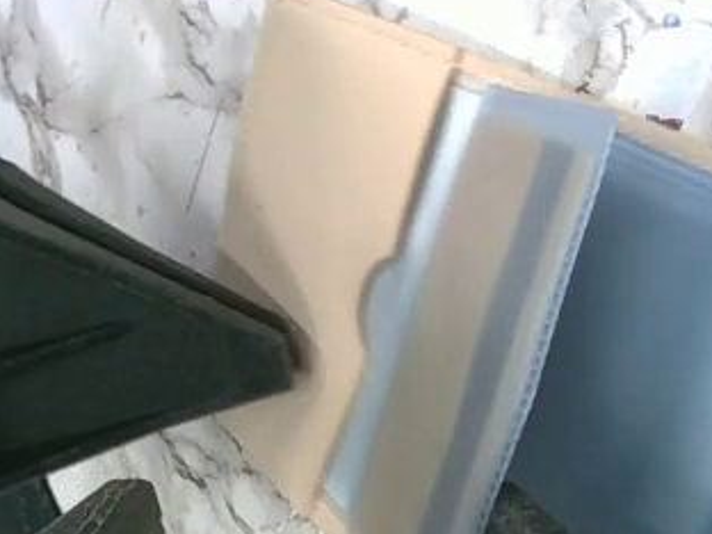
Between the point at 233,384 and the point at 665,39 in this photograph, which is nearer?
the point at 665,39

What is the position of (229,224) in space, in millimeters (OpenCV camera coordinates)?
(-31, -10, 241)

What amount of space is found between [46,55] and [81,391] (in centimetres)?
18.7

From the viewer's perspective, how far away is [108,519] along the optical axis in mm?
120

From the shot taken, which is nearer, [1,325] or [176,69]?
[1,325]

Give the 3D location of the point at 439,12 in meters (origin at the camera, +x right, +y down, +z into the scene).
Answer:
(0.016, -0.049, 0.201)

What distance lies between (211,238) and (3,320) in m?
0.07

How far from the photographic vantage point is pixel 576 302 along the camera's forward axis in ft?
0.53

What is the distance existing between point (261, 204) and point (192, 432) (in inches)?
2.76

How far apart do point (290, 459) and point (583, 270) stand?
0.09m

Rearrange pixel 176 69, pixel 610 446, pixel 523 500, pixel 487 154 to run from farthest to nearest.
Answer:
1. pixel 176 69
2. pixel 487 154
3. pixel 610 446
4. pixel 523 500

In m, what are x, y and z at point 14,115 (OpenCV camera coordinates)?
(-0.128, -0.056, 0.377)

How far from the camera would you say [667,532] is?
5.69 inches

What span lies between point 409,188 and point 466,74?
0.02m

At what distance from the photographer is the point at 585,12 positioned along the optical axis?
0.17m

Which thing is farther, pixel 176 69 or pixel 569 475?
pixel 176 69

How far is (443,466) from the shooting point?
0.17 metres

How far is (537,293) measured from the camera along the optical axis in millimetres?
150

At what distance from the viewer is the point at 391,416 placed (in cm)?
18.9

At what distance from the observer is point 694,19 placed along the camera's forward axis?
0.513 feet

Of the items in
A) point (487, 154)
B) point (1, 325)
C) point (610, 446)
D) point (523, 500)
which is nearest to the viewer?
point (523, 500)

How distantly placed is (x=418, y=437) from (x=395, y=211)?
0.152 ft

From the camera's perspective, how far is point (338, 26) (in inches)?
8.52
